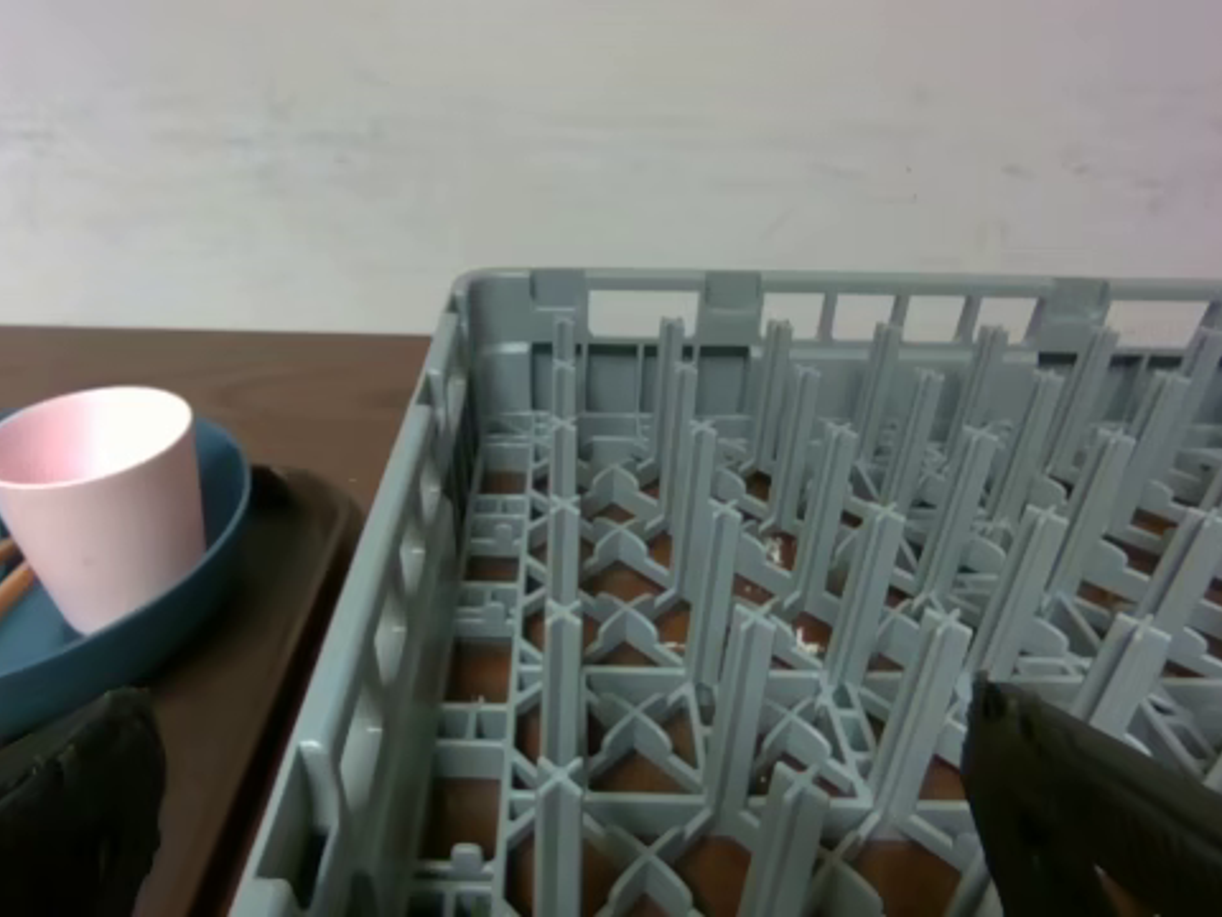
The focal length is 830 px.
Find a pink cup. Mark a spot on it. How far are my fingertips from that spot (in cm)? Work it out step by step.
Where the fingertips would meet: at (542, 758), depth: about 9.5 cm
Pink cup: at (120, 513), depth: about 29.2 cm
Ahead = object depth - fingertip depth = 29.2 - 9.5 = 19.7 cm
Right of the fingertips: about -15.0 cm
Down from the fingertips: about -1.4 cm
Distance = sqrt(ahead^2 + right^2 + down^2) = sqrt(19.7^2 + (-15.0)^2 + (-1.4)^2) = 24.8 cm
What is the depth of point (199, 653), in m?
0.327
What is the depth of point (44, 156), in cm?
56.4
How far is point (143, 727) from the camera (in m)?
0.093
